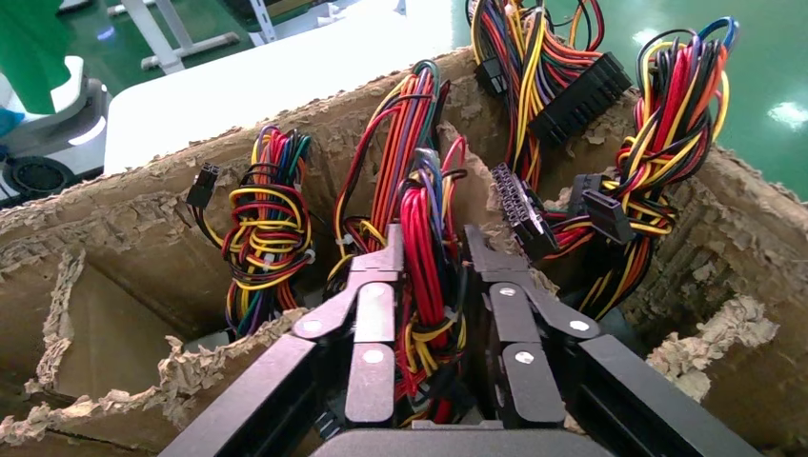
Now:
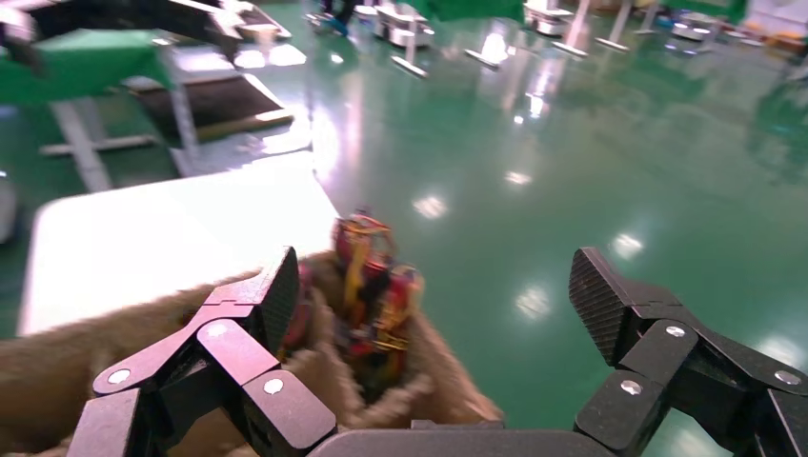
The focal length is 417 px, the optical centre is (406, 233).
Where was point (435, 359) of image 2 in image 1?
[795, 252]
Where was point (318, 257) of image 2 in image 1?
[452, 62]
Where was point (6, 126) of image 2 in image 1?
[108, 46]
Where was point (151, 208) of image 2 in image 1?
[222, 86]
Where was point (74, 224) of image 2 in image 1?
[143, 114]
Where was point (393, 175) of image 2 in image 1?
hidden
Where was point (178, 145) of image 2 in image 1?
[256, 27]
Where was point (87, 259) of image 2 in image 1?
[158, 152]
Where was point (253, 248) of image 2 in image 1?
hidden
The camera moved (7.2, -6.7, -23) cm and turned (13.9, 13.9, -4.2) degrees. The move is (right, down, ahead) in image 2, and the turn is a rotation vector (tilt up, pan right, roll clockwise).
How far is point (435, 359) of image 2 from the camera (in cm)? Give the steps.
Match in image 1: (795, 252)
Lens distortion: small
With the camera's turn undone = (795, 252) rotated by (-13.9, -13.9, 4.2) degrees = (645, 367)
Parallax in x = 645 − 435 = 210 px
Pixels from centre = 645 − 406 = 239 px
Depth = (focal length × move right − pixels from centre × move ahead) ÷ parallax = (417 × 7.2 − 239 × (-23)) ÷ 210 = (3002.4 − (-5497)) ÷ 210 = 8499.4 ÷ 210 = 40.5 cm
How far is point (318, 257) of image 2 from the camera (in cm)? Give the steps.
Match in image 1: (452, 62)
Lens distortion: small
With the camera's turn undone = (452, 62) rotated by (-13.9, -13.9, 4.2) degrees = (358, 172)
Parallax in y = 172 − 257 = -85 px
Pixels from centre = 172 − 233 = -61 px
Depth = (focal length × move down − pixels from centre × move ahead) ÷ parallax = (417 × (-6.7) − (-61) × (-23)) ÷ (-85) = (-2793.9 − 1403) ÷ (-85) = -4196.9 ÷ (-85) = 49.4 cm
